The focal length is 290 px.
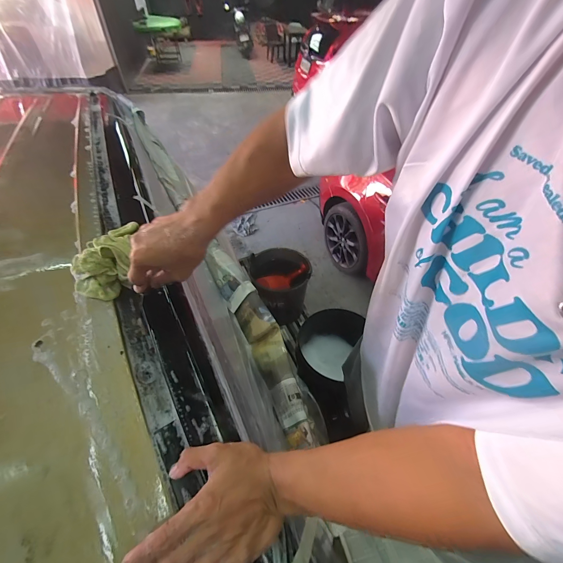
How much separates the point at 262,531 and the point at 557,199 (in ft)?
1.214

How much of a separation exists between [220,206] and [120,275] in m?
0.213

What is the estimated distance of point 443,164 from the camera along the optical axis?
0.207 meters

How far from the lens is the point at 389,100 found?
0.746 feet

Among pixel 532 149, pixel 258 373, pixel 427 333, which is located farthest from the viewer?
pixel 258 373

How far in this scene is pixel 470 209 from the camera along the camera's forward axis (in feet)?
0.646

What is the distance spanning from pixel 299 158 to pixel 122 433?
382mm

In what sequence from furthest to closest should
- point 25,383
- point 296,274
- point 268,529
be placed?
point 296,274, point 25,383, point 268,529

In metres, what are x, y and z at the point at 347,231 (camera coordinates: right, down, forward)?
(0.570, -0.432, 2.492)

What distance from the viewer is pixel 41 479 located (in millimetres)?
310

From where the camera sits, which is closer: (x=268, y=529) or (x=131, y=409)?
(x=268, y=529)

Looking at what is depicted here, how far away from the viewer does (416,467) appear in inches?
9.30

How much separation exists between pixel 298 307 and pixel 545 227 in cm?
131.7

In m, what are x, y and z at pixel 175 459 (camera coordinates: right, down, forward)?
(-0.125, 0.209, 0.340)

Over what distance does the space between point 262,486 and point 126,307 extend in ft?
1.054

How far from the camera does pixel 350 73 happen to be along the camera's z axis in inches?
10.31

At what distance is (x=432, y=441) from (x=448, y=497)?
4.1 cm

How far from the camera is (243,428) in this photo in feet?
1.266

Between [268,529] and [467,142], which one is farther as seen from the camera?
[268,529]

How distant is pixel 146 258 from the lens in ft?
1.195

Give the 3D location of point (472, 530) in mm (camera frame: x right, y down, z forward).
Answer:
(130, 170, 198)

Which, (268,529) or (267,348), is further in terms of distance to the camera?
(267,348)

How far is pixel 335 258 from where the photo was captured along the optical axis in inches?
109.34
